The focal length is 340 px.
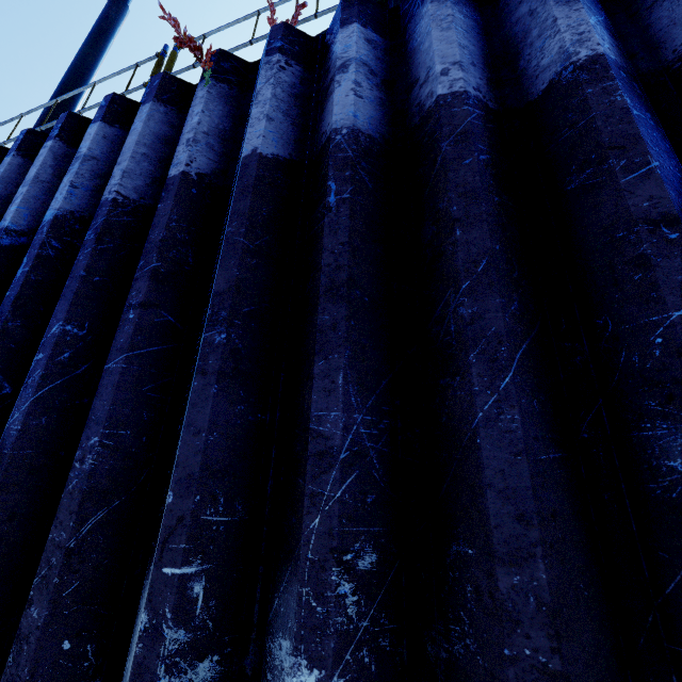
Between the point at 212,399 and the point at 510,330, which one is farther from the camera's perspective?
the point at 212,399

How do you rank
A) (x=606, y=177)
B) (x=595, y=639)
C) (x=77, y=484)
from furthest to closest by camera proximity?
(x=77, y=484), (x=606, y=177), (x=595, y=639)

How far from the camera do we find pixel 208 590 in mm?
1049

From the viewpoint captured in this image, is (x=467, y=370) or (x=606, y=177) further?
(x=606, y=177)

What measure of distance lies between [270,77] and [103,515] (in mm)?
2380

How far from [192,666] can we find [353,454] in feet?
2.45

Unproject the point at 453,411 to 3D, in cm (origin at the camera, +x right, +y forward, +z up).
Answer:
(34, 102, -21)

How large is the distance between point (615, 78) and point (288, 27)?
2012 millimetres

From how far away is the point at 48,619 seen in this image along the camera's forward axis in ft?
3.67

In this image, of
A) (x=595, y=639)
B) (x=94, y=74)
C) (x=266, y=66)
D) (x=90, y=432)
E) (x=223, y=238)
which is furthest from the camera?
(x=94, y=74)

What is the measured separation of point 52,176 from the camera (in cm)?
261

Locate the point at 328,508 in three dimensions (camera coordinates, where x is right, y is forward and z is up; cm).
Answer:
(-3, 97, -48)

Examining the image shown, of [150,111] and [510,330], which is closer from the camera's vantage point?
[510,330]

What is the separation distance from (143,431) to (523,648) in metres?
1.42

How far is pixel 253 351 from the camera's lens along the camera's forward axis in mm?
1374

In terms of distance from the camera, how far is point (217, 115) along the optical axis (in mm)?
2172

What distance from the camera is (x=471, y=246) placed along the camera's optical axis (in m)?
1.15

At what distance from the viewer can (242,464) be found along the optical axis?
1212 mm

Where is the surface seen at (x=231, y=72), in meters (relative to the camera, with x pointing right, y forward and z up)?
(-0.76, 2.36, 1.85)

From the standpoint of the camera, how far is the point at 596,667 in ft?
2.43

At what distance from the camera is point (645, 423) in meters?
0.89

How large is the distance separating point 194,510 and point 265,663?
0.47 meters

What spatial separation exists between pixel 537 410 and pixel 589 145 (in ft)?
3.18
